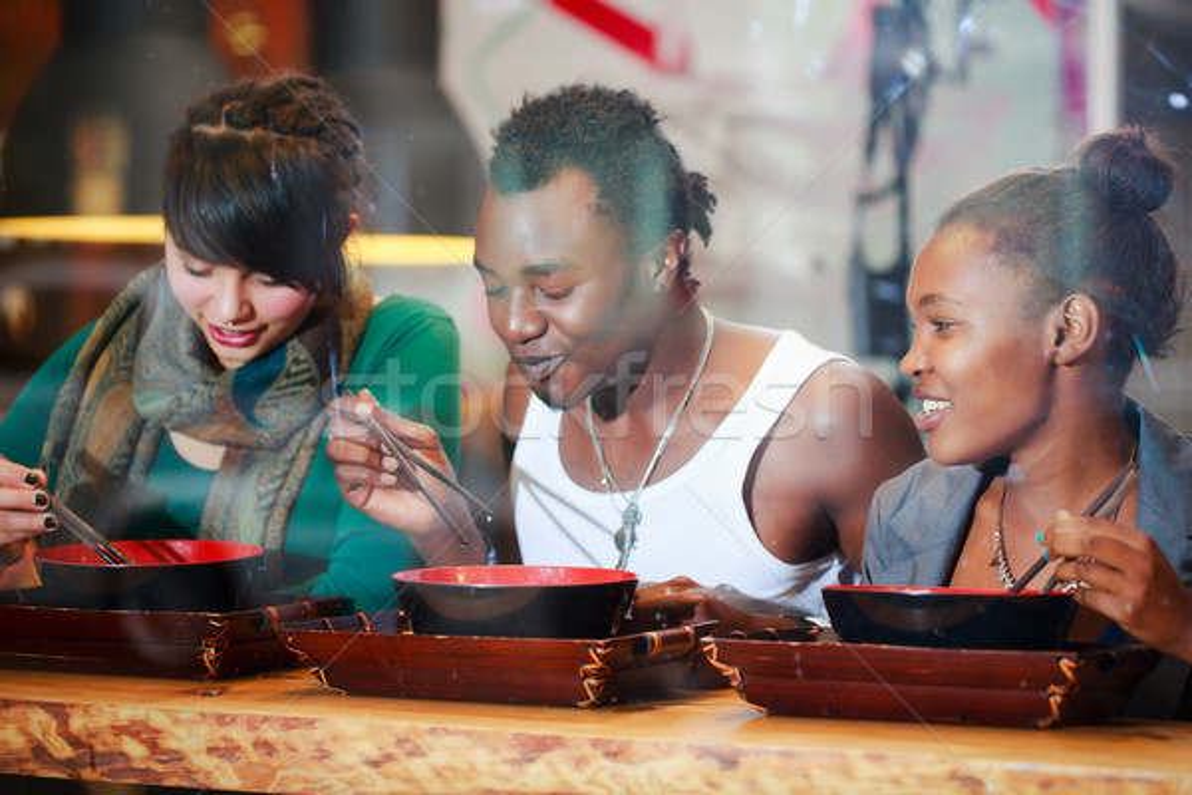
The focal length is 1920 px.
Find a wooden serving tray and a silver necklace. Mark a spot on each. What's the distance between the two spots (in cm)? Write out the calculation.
Wooden serving tray: pixel (930, 680), depth ≈ 133.1 cm
Silver necklace: pixel (610, 483), depth ≈ 170.3 cm
Difference in the image plane ≈ 24.9 cm
Depth difference = 170.3 − 133.1 = 37.2 cm
Distance = √(difference in the image plane² + depth difference²) = √(24.9² + 37.2²) = 44.8 cm
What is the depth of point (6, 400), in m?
1.96
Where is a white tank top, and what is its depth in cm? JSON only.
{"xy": [678, 503], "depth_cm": 166.6}
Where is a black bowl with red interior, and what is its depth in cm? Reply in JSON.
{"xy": [950, 617], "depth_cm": 134.6}
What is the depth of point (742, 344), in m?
1.65
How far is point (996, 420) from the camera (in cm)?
151.1
